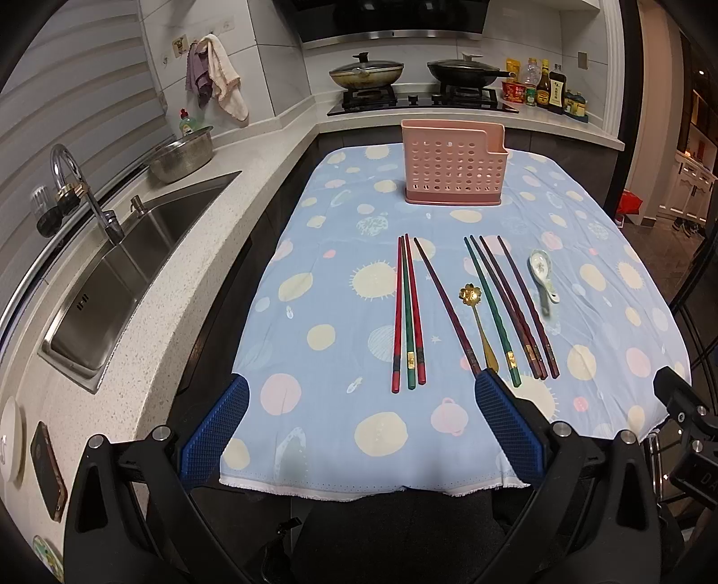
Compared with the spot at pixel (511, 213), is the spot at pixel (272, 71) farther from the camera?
yes
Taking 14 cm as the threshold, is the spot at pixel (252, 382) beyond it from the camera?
yes
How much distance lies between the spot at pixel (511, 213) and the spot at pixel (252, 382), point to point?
47.8 cm
